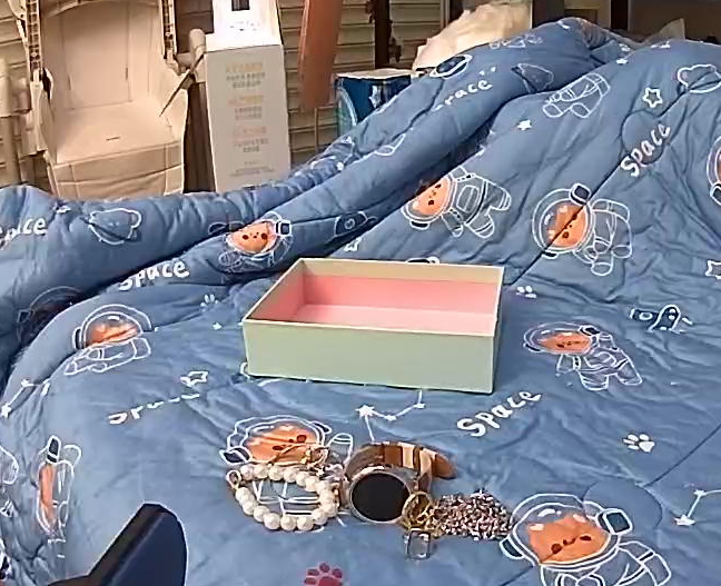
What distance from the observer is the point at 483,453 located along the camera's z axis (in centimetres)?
44.2

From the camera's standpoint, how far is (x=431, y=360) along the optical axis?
1.676ft

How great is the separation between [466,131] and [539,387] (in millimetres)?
366

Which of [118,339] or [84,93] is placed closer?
[118,339]

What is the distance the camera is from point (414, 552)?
0.36 meters

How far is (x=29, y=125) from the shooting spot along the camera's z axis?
1451 mm

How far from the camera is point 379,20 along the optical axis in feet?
4.42

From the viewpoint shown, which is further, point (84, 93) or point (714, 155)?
point (84, 93)

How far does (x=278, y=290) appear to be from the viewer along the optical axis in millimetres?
611

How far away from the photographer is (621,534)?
0.36m

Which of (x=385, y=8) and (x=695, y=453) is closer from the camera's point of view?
(x=695, y=453)

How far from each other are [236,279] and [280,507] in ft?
1.22

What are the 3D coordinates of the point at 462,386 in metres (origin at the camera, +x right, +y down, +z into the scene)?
(0.077, 0.071, 0.513)

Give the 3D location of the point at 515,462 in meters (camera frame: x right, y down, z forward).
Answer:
(0.100, 0.111, 0.429)

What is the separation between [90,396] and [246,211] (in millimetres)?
310

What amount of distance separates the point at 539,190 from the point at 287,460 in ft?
1.31

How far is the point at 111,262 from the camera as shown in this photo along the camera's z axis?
66.7 cm
